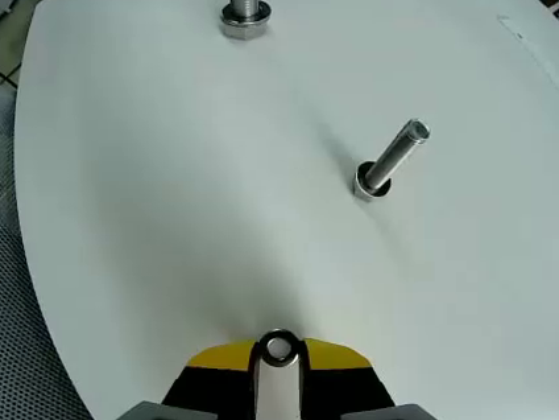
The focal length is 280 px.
Can you tell how far pixel <92, 385> is from the camera, in centimeters?
around 10.9 cm
How far into the scene is pixel <85, 293>, counting from the camera, in centimeters?
around 12.5 cm
What's the distance from my viewpoint to pixel <326, 316>, in centimeters?
around 12.8 cm
camera distance: pixel <61, 250> less than pixel <484, 112>?
yes
Please tell me the depth of pixel <108, 250> as seen from the camera. Give it in centimeters.
around 13.2 cm
Is the gap between the camera and pixel <311, 252> smaller than 20 cm?
yes
